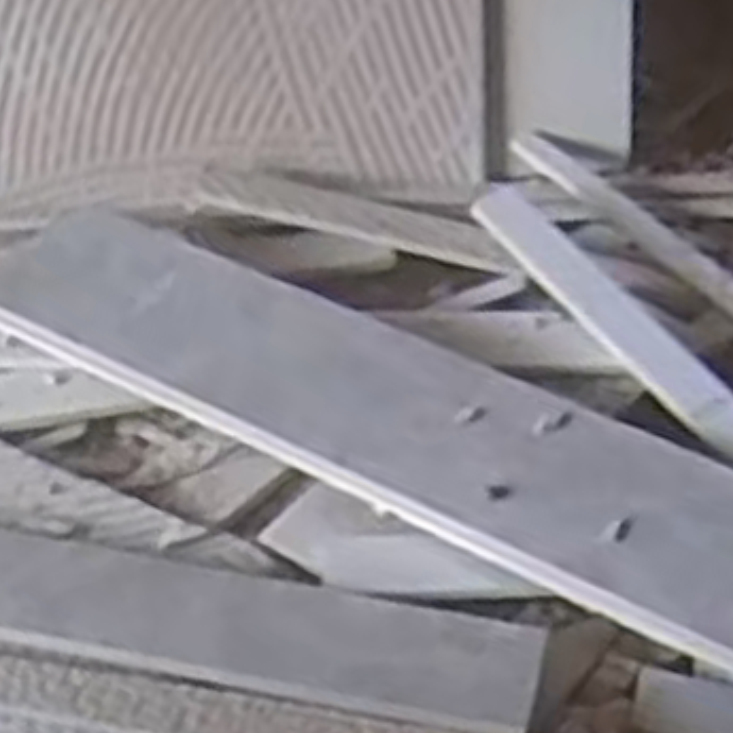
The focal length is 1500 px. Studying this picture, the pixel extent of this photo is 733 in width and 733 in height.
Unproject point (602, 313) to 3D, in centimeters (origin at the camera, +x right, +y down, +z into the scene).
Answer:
(12.7, -2.8, 81.2)

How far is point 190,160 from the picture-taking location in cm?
94.4

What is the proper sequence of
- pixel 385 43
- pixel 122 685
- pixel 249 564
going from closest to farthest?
pixel 122 685 → pixel 249 564 → pixel 385 43

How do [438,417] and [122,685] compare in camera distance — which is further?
[438,417]

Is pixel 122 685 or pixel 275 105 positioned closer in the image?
pixel 122 685

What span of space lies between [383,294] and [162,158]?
0.17 meters

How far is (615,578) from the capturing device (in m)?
0.68

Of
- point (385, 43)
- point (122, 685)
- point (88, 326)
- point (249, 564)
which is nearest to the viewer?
point (122, 685)

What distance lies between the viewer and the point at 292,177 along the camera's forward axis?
956mm

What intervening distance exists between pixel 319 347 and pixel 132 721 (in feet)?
0.78

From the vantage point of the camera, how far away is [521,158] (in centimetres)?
95.4

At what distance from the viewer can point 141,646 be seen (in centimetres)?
66.5

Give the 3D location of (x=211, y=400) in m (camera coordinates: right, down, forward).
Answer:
(-0.079, 0.018, 0.765)

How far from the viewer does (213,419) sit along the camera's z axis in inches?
30.40

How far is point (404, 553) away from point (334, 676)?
91 millimetres

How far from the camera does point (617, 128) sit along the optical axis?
976 mm

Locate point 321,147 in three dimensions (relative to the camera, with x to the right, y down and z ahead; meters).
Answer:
(-0.028, -0.137, 0.952)

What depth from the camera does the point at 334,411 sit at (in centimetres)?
75.6

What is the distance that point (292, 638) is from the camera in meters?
0.67

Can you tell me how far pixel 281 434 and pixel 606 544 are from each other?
171mm

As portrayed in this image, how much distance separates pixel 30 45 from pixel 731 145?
1.553 feet

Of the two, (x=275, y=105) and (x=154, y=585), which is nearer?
(x=154, y=585)

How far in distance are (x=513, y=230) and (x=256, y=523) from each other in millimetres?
242
